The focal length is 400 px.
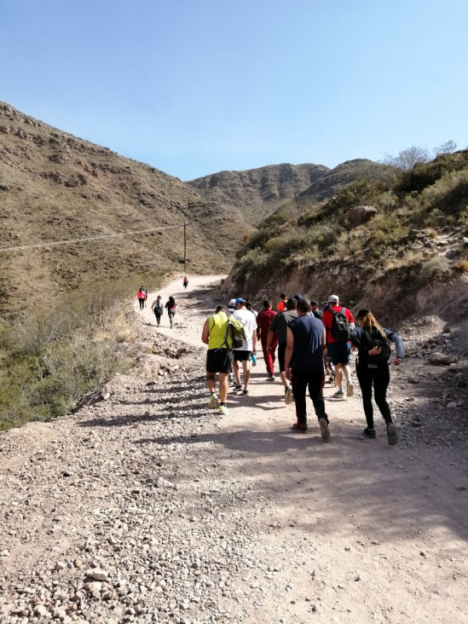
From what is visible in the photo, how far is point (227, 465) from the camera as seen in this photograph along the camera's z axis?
4.44 metres

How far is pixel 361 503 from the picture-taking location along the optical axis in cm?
365

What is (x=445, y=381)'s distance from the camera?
733 centimetres

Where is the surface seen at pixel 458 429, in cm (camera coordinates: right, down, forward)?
(300, 157, 531)

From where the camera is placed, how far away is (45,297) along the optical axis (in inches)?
1356

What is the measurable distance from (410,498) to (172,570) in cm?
227

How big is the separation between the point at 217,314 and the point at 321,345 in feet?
5.91

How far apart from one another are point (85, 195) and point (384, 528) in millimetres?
66509

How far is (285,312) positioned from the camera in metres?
6.64

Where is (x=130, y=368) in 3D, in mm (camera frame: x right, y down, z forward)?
(-2514, 1371, 9586)

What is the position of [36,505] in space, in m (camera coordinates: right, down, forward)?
(-1.99, 1.94, 3.98)

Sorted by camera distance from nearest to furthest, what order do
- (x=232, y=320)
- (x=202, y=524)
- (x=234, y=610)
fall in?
(x=234, y=610)
(x=202, y=524)
(x=232, y=320)

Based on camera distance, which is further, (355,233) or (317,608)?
(355,233)

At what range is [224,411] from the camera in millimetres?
6082

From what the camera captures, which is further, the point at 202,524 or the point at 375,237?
the point at 375,237

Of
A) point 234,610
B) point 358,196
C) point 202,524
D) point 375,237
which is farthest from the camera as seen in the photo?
point 358,196

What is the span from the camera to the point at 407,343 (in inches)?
392

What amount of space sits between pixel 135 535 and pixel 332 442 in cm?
259

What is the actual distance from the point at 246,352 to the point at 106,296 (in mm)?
18898

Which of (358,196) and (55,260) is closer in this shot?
(358,196)

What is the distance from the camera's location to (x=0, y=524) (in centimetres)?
374

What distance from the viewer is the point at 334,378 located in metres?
7.54

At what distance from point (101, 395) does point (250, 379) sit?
299 cm
